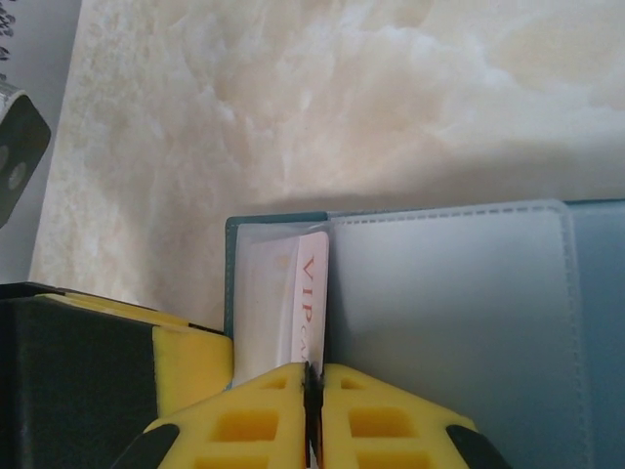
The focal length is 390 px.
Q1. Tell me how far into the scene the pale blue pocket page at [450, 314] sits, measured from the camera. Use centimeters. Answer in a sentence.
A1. The camera is separated from the pale blue pocket page at [450, 314] by 8.1 centimeters.

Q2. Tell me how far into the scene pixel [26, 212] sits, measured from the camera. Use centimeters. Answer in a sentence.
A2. The camera is separated from pixel [26, 212] by 46.9 centimeters.

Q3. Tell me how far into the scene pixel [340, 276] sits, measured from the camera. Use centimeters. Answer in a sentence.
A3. The camera is separated from pixel [340, 276] by 10.2 centimeters.

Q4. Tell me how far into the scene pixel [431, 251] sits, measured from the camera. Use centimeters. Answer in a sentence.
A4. The camera is separated from pixel [431, 251] by 8.5 centimeters.

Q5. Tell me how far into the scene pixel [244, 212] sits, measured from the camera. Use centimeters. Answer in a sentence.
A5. The camera is separated from pixel [244, 212] by 15.7 centimeters.

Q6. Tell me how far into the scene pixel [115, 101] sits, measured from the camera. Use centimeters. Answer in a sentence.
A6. The camera is separated from pixel [115, 101] by 27.1 centimeters.

